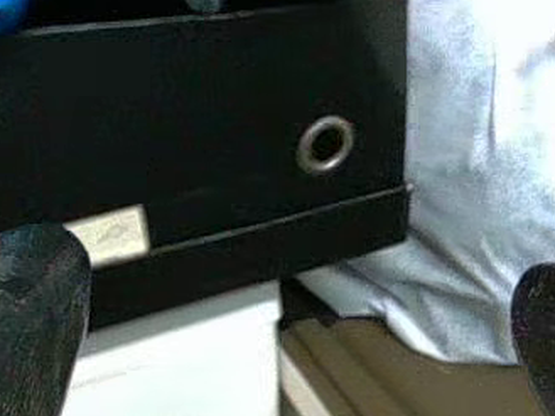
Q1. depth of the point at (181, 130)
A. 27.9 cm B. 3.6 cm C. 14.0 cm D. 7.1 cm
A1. A

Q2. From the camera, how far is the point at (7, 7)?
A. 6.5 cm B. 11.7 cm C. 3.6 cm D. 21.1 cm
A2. D

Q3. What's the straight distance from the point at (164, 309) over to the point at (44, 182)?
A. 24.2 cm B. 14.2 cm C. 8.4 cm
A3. C

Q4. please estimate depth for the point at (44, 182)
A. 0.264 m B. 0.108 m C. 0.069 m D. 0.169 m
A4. A

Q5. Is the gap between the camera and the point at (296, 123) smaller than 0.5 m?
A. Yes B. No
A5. A

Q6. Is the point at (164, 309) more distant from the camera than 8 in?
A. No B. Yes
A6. B

